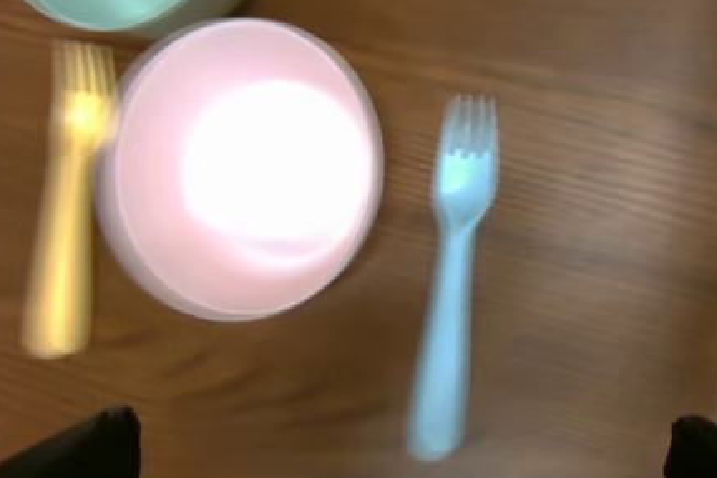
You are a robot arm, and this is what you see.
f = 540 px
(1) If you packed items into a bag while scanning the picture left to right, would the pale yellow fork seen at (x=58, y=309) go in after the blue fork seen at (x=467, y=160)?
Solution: no
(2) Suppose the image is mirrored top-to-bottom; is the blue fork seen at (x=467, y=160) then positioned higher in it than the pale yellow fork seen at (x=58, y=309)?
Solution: no
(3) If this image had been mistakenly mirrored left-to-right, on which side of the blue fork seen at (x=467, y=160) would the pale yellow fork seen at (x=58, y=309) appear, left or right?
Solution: right
